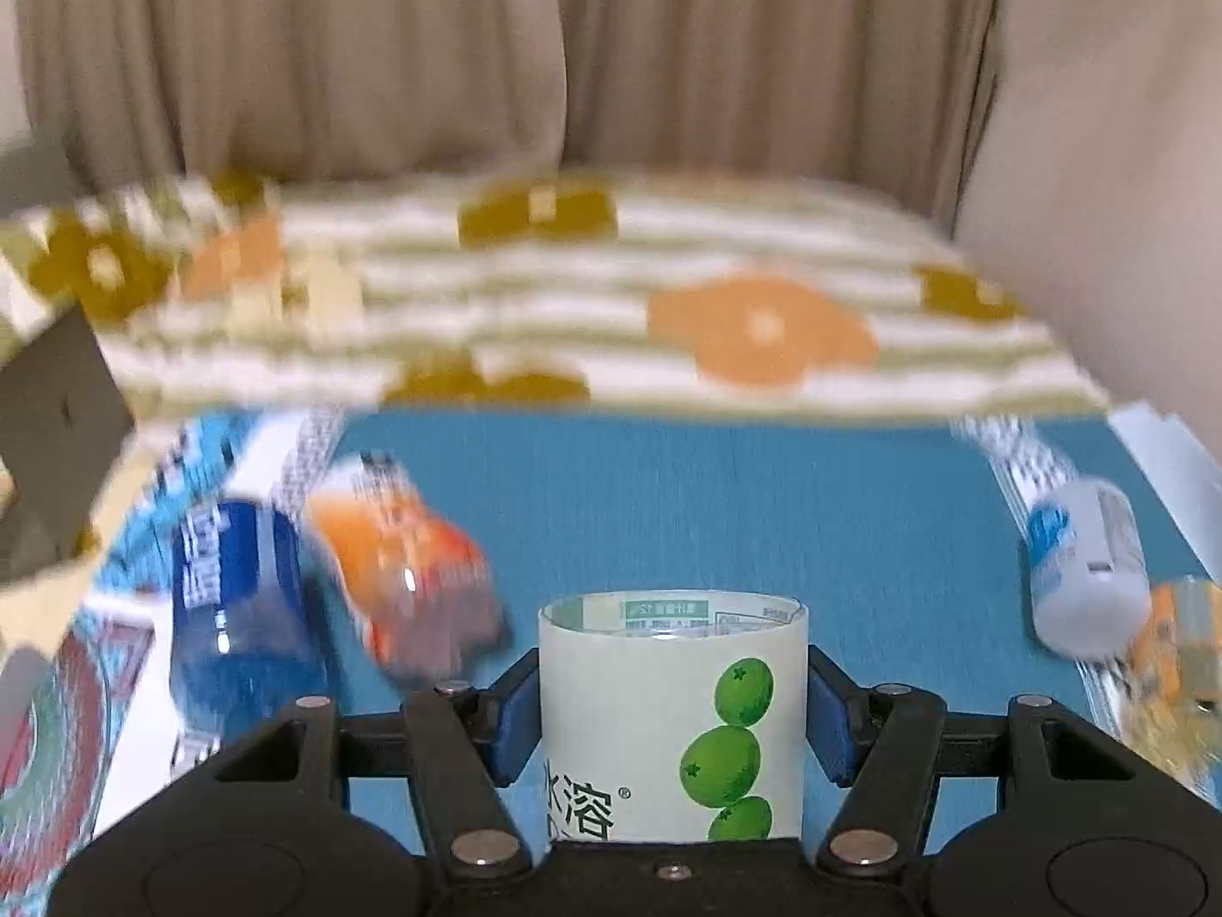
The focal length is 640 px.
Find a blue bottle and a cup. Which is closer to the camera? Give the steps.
Blue bottle: at (242, 608), depth ≈ 19.1 cm
Cup: at (673, 716), depth ≈ 11.0 cm
Compare the depths: 11.0 < 19.1
Closer: cup
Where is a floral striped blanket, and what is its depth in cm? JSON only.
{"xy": [534, 298], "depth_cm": 79.7}
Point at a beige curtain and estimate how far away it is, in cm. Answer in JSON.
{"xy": [517, 49], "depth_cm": 91.9}
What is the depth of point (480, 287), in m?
0.818
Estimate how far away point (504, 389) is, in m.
0.679
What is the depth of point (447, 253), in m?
0.882
